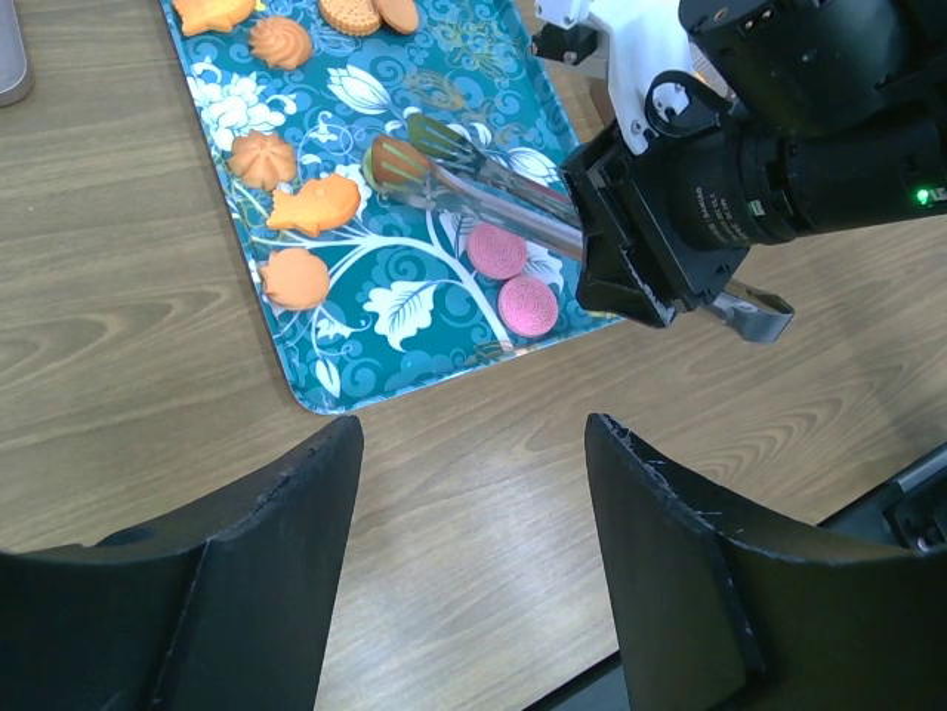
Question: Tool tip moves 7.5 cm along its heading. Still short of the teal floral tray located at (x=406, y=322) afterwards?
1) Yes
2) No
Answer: 1)

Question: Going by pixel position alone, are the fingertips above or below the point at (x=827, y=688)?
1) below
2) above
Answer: 2)

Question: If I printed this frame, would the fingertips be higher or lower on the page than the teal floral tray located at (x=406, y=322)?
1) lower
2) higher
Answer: 1)

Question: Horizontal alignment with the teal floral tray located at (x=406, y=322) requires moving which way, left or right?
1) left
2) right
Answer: 1)

